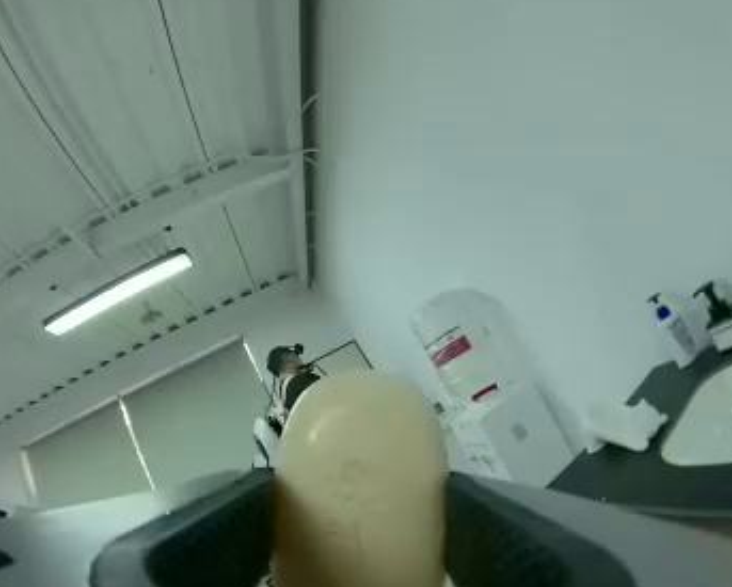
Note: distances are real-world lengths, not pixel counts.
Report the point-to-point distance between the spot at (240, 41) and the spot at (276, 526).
202 cm.
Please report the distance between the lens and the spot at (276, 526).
9 cm.
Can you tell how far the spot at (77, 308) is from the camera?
165 cm.
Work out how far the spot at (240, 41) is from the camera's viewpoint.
139 cm.
